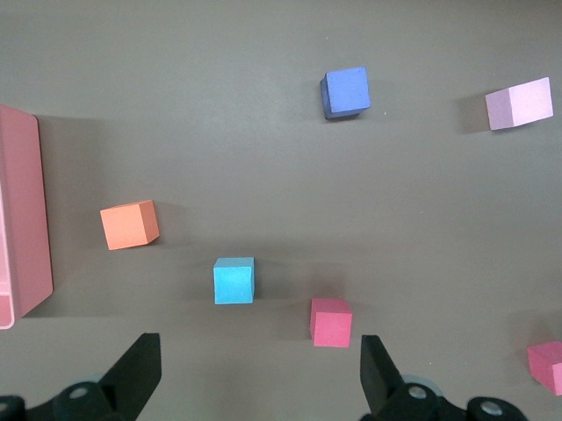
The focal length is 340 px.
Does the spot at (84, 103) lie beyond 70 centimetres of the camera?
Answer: No.
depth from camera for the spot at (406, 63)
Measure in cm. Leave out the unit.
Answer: 54.8
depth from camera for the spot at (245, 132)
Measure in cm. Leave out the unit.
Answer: 55.5
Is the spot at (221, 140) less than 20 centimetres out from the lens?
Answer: No.
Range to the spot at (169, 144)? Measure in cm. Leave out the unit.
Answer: 55.3
